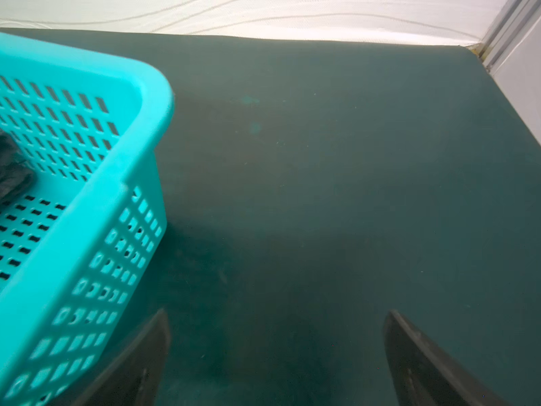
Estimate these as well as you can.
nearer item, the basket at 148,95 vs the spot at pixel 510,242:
the basket at 148,95
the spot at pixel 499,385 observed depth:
142 mm
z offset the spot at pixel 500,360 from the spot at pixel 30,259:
70 mm
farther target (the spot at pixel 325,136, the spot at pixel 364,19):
the spot at pixel 364,19
